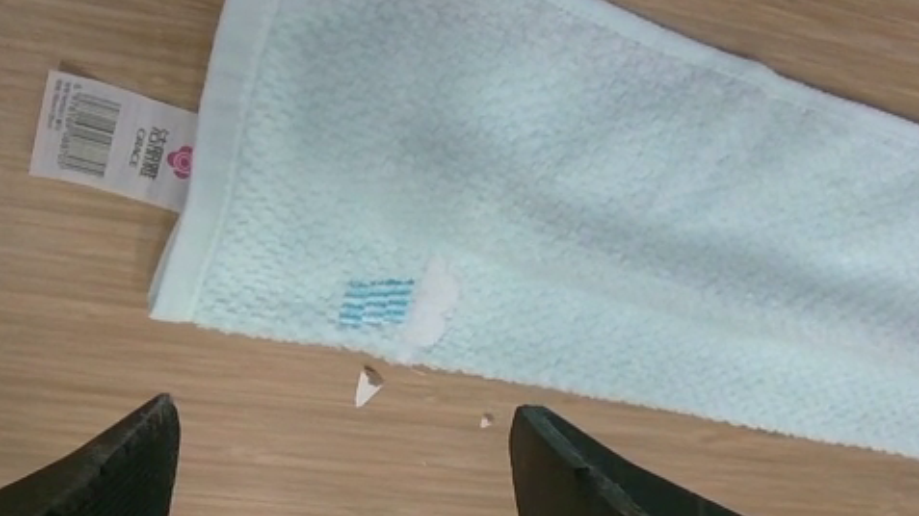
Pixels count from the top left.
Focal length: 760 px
Q: What width must the gripper clear to close on the paper tag at (106, 137)? Answer in a sentence.
A: The estimated width of the paper tag at (106, 137) is 2.9 cm.
Q: Tell me how long the paper tag at (106, 137) is, end to end. Answer in a sentence.
A: Based on the photo, the length of the paper tag at (106, 137) is estimated at 4.2 cm.
